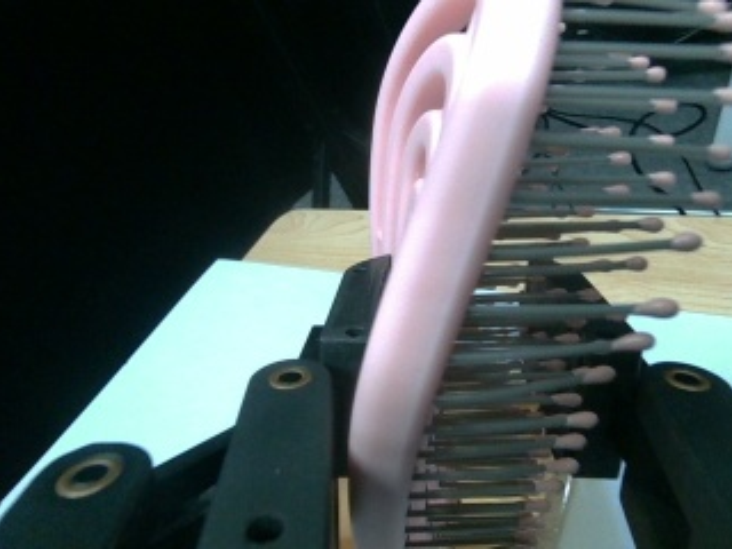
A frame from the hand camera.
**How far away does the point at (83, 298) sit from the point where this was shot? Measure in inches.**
roughly 41.7 inches

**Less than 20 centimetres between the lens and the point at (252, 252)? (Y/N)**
N

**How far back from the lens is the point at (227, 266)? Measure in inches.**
roughly 18.9 inches

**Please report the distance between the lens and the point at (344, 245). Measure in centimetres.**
roughly 45.0 centimetres

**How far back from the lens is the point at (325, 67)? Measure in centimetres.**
roughly 130.5 centimetres

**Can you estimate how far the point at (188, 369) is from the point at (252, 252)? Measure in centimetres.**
roughly 15.0 centimetres

